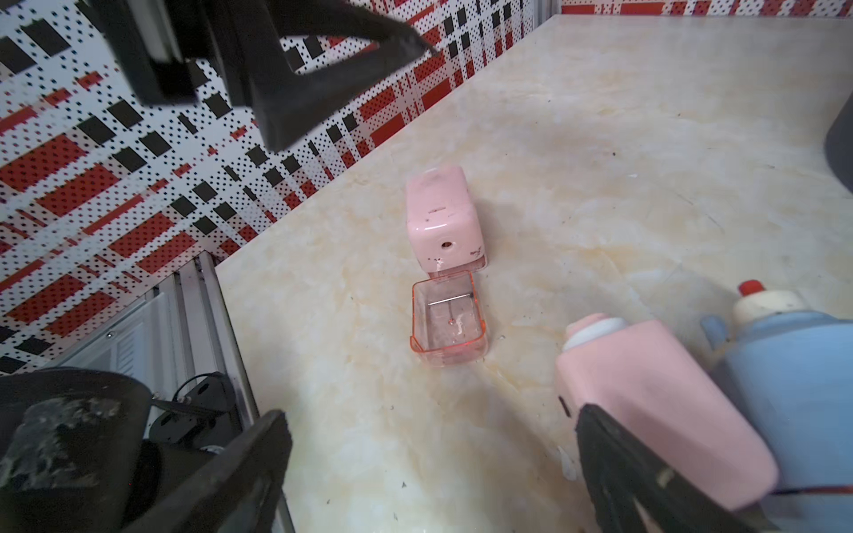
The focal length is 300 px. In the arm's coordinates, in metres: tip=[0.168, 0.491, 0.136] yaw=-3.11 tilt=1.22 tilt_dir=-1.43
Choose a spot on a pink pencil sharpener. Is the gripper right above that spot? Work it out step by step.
Pink pencil sharpener: at (446, 221)
Going straight down, the gripper lands at: (488, 491)
Gap right in the picture ≈ -0.001 m
Gap up in the picture ≈ 0.140 m
Picture right, in the arm's axes = (cos(yaw), sin(yaw)) = (cos(-3.11), sin(-3.11)) = (-1.000, -0.032)
Picture up, in the arm's axes = (-sin(yaw), cos(yaw)) = (0.032, -1.000)
Move = gap right * picture right + gap up * picture up = -0.001 * (-1.000, -0.032) + 0.140 * (0.032, -1.000) = (0.005, -0.140) m
New position = tip + move = (0.168, 0.491) + (0.005, -0.140) = (0.173, 0.351) m
Length of the move = sqrt(0.005^2 + (-0.140)^2) = 0.140 m
Lined up (within 0.02 m)? 0.140 >= 0.02, so no
